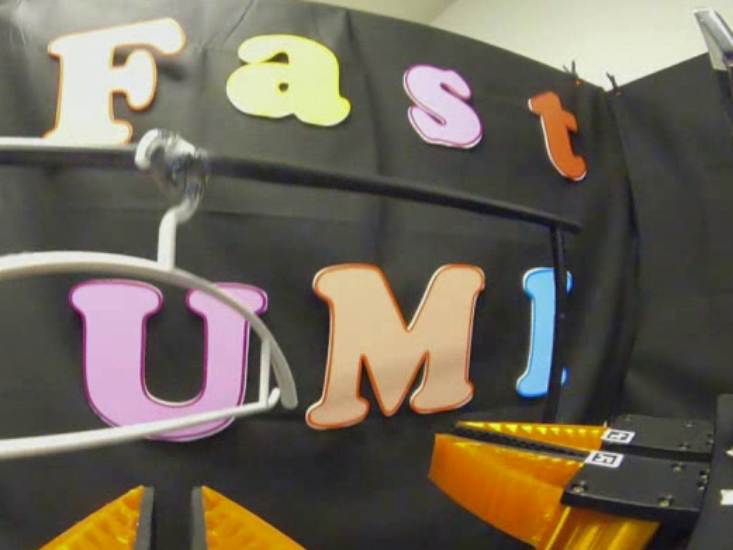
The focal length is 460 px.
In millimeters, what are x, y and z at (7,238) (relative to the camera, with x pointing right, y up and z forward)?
(-555, 73, 540)

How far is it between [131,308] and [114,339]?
6.1 cm

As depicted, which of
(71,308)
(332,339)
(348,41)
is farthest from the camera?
(348,41)

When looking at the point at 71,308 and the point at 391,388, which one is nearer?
the point at 71,308

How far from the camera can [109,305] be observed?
0.594 m

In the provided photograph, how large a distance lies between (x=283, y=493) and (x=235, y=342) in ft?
0.956

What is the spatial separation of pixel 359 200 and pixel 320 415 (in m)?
0.408

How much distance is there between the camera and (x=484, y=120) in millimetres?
961

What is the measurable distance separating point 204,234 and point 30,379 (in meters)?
0.379

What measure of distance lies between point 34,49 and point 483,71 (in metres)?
1.038

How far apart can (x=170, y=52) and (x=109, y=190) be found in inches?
13.43

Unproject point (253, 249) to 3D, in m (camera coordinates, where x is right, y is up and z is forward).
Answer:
(-0.173, 0.045, 0.681)

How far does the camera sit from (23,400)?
1.642ft

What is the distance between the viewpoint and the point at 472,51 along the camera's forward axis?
1.031m

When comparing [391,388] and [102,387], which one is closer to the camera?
[102,387]

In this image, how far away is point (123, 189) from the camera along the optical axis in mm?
634

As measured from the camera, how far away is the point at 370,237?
2.524ft

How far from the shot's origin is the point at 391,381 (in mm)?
736

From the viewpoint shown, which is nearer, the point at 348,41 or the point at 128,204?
the point at 128,204

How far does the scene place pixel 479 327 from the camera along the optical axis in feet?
2.702

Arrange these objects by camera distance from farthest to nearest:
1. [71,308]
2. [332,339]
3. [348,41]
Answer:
[348,41] > [332,339] > [71,308]

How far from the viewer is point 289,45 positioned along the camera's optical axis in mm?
802

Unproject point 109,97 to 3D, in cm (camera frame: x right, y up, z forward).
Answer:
(-42.0, 36.8, 64.0)
